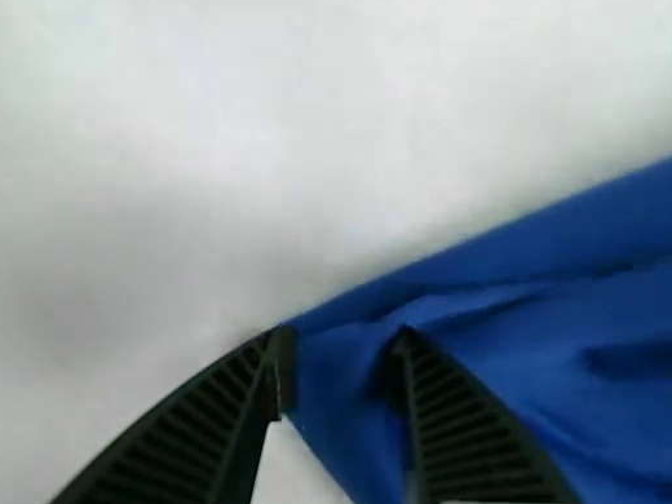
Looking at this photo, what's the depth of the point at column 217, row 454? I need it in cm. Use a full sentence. The camera is separated from the point at column 217, row 454 by 9.3 cm.
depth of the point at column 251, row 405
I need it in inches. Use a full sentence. The estimated depth of the point at column 251, row 405 from the camera is 4.2 in.
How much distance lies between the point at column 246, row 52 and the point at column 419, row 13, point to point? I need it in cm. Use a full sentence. In the real scene, the point at column 246, row 52 and the point at column 419, row 13 are separated by 3.5 cm, point to point.
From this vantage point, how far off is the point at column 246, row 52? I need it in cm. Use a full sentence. Along the camera's viewing axis, the point at column 246, row 52 is 11.7 cm out.
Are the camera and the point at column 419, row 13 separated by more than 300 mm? No.
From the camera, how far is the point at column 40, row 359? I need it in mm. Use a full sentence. Looking through the camera, the point at column 40, row 359 is about 140 mm away.
